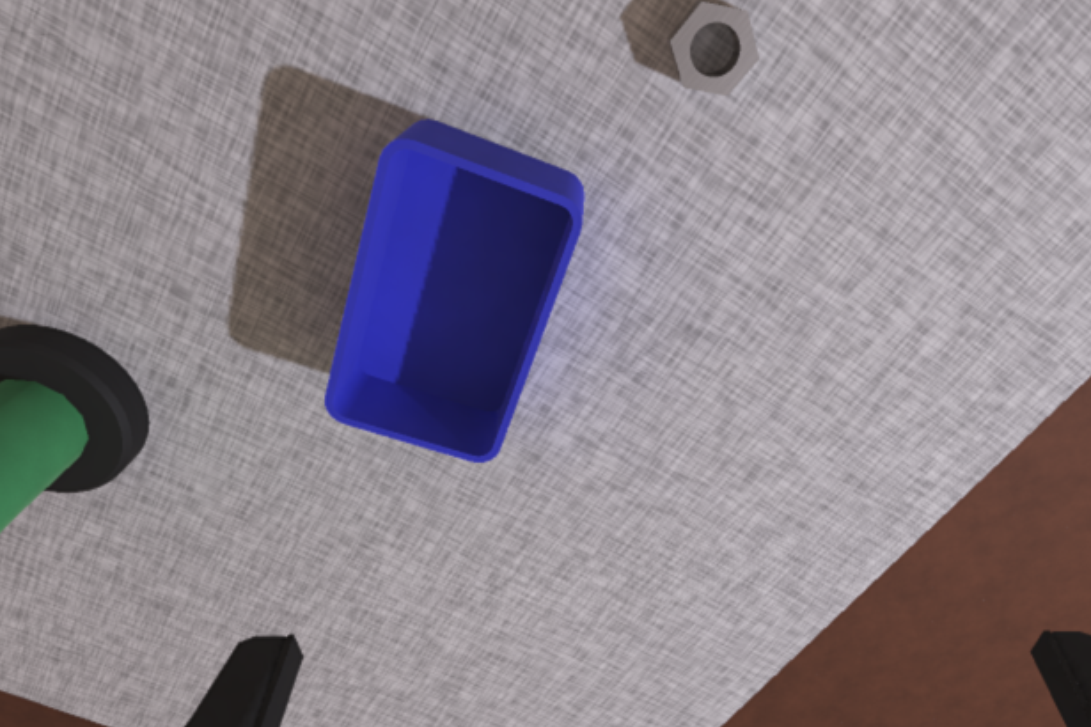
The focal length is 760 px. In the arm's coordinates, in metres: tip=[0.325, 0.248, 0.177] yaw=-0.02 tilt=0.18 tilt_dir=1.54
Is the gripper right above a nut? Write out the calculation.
Nut: at (737, 59)
Where the gripper would land: (622, 178)
Error right in the picture ~ 0.046 m
Error up in the picture ~ 0.051 m
Picture right, in the arm's axes = (cos(yaw), sin(yaw)) = (cos(-0.02), sin(-0.02)) = (1.000, -0.020)
Picture up, in the arm's axes = (-sin(yaw), cos(yaw)) = (0.020, 1.000)
Move = error right * picture right + error up * picture up = 0.046 * (1.000, -0.020) + 0.051 * (0.020, 1.000) = (0.047, 0.050) m
New position = tip + move = (0.325, 0.248) + (0.047, 0.050) = (0.372, 0.298) m
Distance to move = sqrt(0.047**2 + 0.050**2) = 0.069 m
Lined up (within 0.02 m)? 0.069 >= 0.02, so no
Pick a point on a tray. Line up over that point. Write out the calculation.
Tray: at (451, 289)
Where the gripper would land: (622, 178)
Error right in the picture ~ -0.082 m
Error up in the picture ~ -0.054 m
Picture right, in the arm's axes = (cos(yaw), sin(yaw)) = (cos(-0.02), sin(-0.02)) = (1.000, -0.020)
Picture up, in the arm's axes = (-sin(yaw), cos(yaw)) = (0.020, 1.000)
Move = error right * picture right + error up * picture up = -0.082 * (1.000, -0.020) + (-0.054) * (0.020, 1.000) = (-0.083, -0.052) m
New position = tip + move = (0.325, 0.248) + (-0.083, -0.052) = (0.242, 0.196) m
Distance to move = sqrt((-0.083)**2 + (-0.052)**2) = 0.098 m
Lined up to begin with (within 0.02 m)? 0.098 >= 0.02, so no
